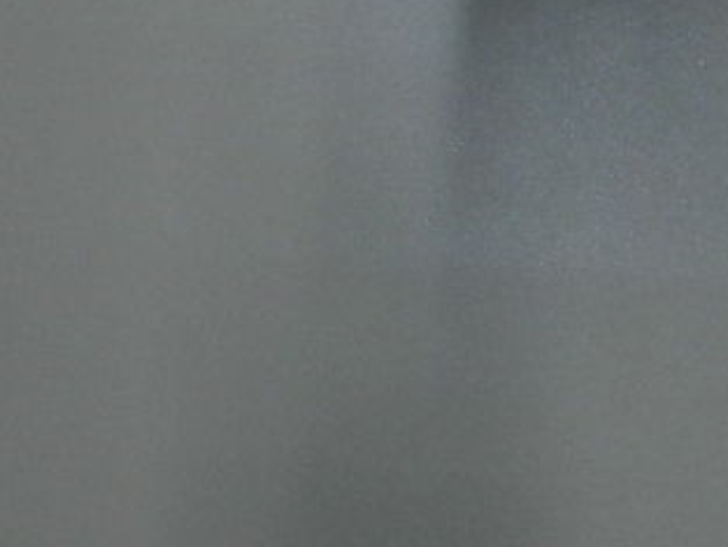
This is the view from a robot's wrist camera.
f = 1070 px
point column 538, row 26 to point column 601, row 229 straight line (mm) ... 88
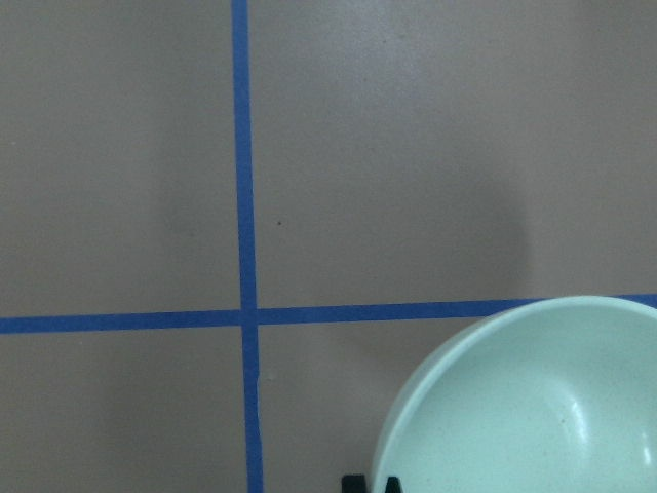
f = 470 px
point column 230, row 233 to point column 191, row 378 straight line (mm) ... 94
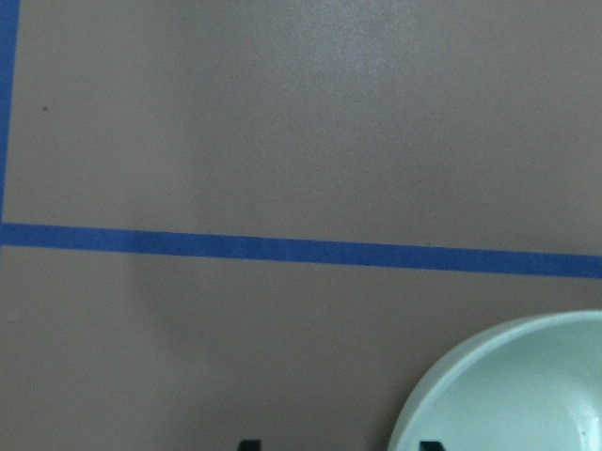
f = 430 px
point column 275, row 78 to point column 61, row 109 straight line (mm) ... 97
